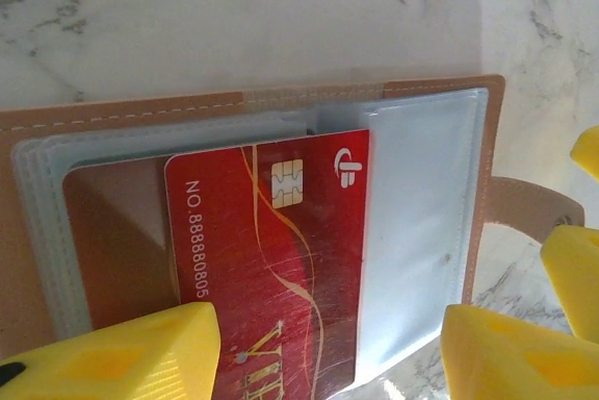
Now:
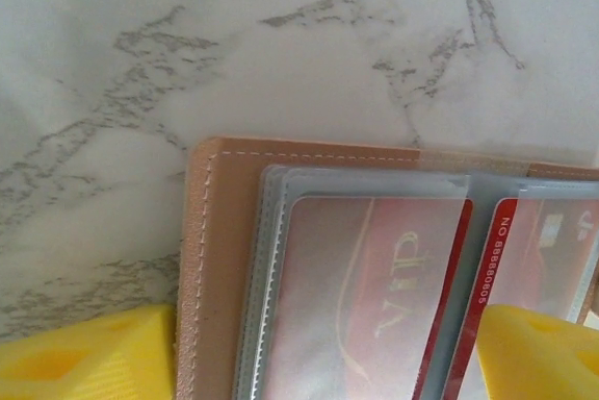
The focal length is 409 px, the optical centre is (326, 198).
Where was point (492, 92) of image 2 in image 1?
[194, 10]
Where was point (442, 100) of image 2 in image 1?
[103, 34]
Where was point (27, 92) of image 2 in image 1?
out of view
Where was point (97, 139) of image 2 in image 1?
out of view
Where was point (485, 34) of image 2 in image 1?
out of view
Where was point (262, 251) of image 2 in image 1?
moved
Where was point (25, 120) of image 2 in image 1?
out of view
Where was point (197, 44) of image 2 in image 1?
out of view
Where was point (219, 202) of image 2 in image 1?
moved
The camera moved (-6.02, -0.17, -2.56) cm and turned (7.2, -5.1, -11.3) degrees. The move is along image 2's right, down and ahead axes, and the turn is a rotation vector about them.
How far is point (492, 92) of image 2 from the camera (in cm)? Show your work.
Match in image 1: (194, 10)
Lens distortion: small
With the camera's turn undone = (194, 10) rotated by (-7.2, 5.1, 11.3) degrees = (270, 55)
Disparity in x = 270 - 492 = -222 px
Pixels from centre = 270 - 326 = -56 px
Depth = (focal length * move right - pixels from centre * move ahead) / disparity = (409 * (-6.02) - (-56) * (-2.56)) / (-222) = (-2462.18 - 143.36) / (-222) = -2605.54 / (-222) = 11.7 cm
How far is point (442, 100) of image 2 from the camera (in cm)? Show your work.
Match in image 1: (103, 34)
Lens distortion: small
With the camera's turn undone = (103, 34) rotated by (-7.2, 5.1, 11.3) degrees = (185, 63)
Disparity in x = 185 - 442 = -257 px
Pixels from centre = 185 - 326 = -141 px
Depth = (focal length * move right - pixels from centre * move ahead) / disparity = (409 * (-6.02) - (-141) * (-2.56)) / (-257) = (-2462.18 - 360.96) / (-257) = -2823.14 / (-257) = 11.0 cm
